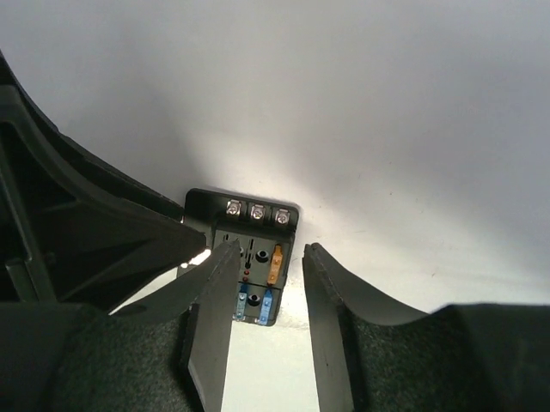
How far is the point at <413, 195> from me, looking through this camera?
0.205 m.

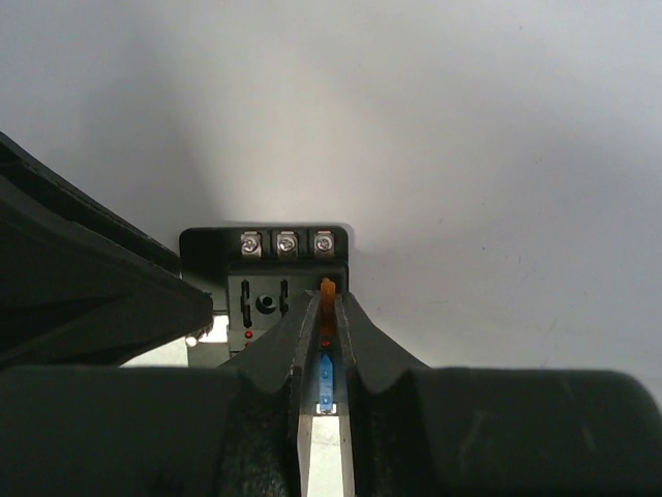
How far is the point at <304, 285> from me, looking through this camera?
0.154 m.

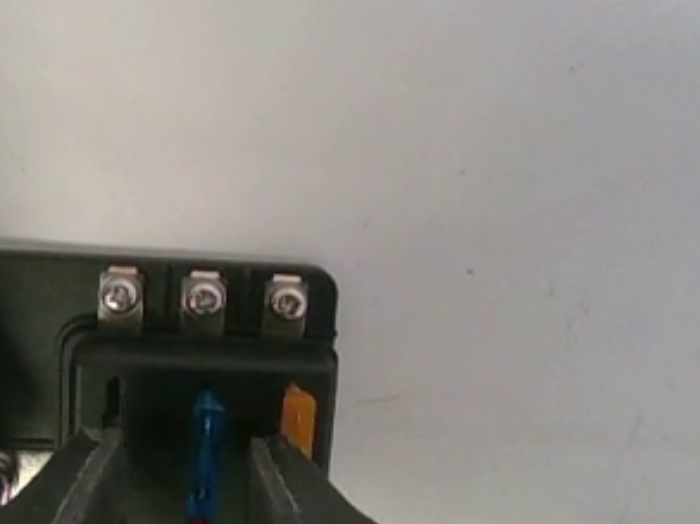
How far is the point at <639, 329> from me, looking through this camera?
0.194 m.

